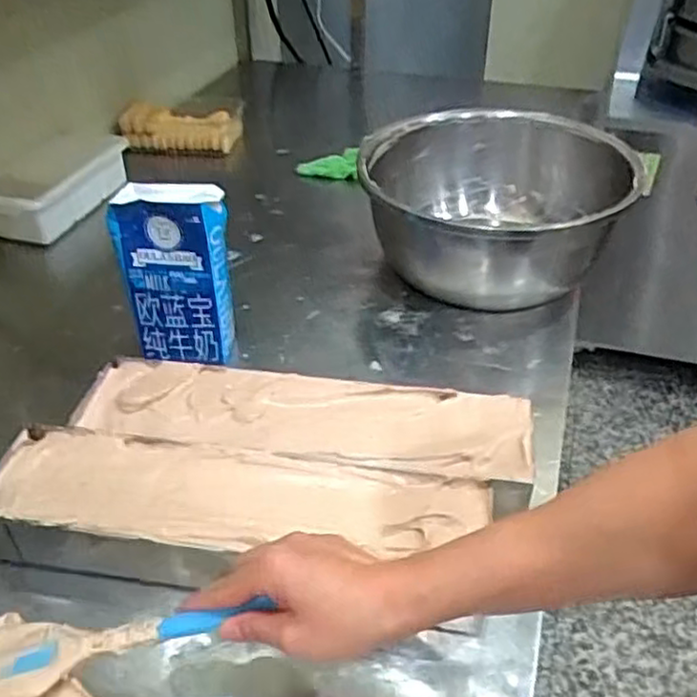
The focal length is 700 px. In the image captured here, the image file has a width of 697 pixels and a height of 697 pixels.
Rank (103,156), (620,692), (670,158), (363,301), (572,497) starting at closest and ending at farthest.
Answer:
1. (572,497)
2. (363,301)
3. (103,156)
4. (620,692)
5. (670,158)

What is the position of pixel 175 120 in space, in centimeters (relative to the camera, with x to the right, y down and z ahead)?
(-29.5, -38.8, 120.0)

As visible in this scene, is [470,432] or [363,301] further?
[363,301]

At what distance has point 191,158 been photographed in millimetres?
1226

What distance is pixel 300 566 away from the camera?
1.347 ft

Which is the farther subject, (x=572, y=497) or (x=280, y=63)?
(x=280, y=63)

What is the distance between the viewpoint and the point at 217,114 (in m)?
1.217

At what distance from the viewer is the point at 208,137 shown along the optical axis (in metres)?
1.237

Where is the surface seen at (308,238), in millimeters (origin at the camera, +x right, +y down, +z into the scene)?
(-56, -157, 1002)

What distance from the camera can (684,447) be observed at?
36.0cm

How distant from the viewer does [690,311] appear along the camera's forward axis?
183.9 centimetres

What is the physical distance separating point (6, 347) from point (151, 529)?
585 millimetres

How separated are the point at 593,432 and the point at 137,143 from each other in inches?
50.88

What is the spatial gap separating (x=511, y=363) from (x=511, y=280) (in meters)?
0.096

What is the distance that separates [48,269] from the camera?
100.1 cm

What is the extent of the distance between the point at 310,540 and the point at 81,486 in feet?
0.780

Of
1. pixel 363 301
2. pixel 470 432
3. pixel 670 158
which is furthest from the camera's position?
pixel 670 158

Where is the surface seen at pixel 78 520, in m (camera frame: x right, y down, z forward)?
(-0.209, 0.133, 0.545)

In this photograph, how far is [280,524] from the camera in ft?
1.764

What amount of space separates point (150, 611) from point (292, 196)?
0.712 meters

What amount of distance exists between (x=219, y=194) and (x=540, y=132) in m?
0.490

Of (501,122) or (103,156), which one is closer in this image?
(501,122)

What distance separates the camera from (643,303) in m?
1.829
